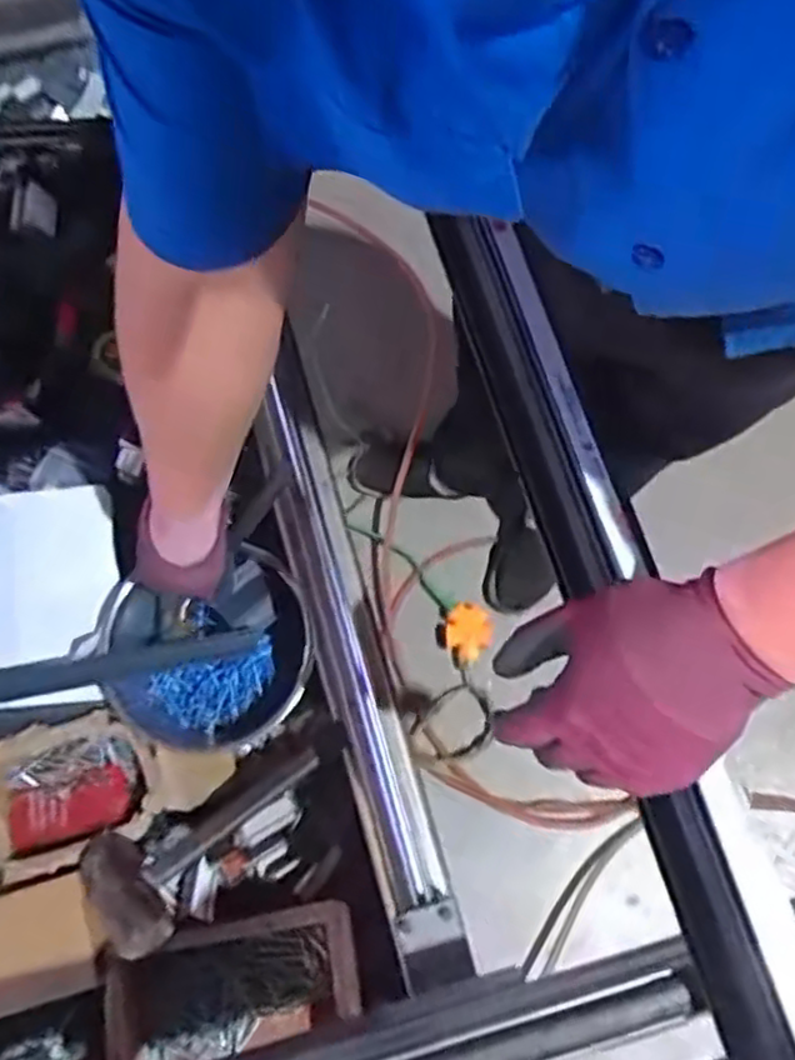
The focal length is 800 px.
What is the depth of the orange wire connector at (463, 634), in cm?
144.3
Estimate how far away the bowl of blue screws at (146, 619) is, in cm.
85.2
